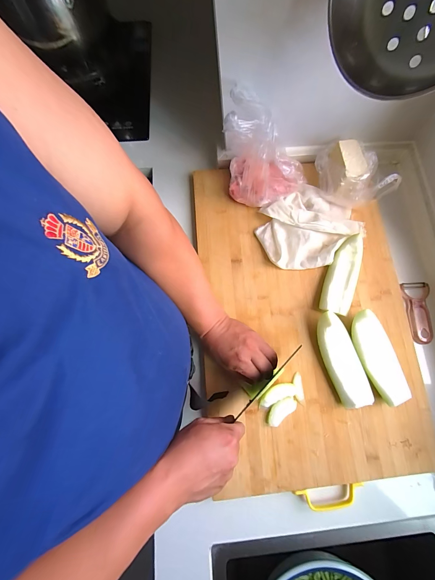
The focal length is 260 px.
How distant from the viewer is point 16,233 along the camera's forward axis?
156mm

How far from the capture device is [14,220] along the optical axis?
15.5 centimetres

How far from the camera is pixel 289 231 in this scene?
52.2 centimetres

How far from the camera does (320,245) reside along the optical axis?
0.512 m

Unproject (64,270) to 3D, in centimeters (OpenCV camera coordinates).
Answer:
(-9.0, -1.2, 17.6)

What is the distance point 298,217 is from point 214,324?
0.289 m

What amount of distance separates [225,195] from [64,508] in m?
0.535

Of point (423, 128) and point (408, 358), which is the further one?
point (423, 128)

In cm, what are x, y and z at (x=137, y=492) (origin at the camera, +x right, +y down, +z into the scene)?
(-7.6, 20.8, 28.1)

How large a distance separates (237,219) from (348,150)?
26.1 centimetres

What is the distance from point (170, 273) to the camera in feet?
1.147

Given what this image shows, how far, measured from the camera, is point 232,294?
0.522 metres

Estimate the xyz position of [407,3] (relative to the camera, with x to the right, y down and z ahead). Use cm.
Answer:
(22.8, -33.9, 28.3)

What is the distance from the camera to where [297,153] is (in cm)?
56.7

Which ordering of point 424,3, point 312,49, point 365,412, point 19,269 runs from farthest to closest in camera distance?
1. point 312,49
2. point 365,412
3. point 424,3
4. point 19,269

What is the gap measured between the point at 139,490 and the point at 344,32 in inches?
23.07

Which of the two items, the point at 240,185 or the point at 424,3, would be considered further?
the point at 240,185

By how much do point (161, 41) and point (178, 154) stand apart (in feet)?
1.397

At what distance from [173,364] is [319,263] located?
13.57 inches

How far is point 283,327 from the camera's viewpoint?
1.610 ft

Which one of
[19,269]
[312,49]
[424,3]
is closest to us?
[19,269]

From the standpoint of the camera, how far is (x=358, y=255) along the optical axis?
1.583 ft
